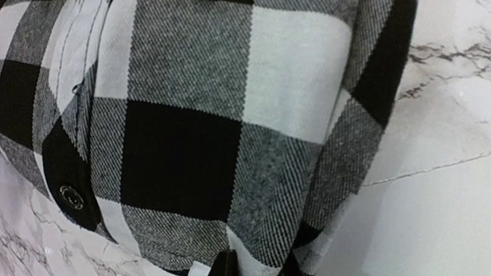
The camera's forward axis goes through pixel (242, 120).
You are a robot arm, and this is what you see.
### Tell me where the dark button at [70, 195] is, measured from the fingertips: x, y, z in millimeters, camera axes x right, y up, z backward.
(-66, 24, 4)

